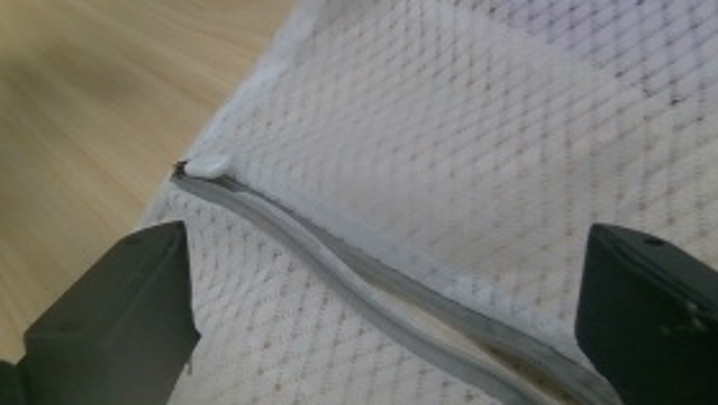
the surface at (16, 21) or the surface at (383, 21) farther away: the surface at (16, 21)
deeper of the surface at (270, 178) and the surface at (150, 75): the surface at (150, 75)
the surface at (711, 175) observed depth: 0.146 m
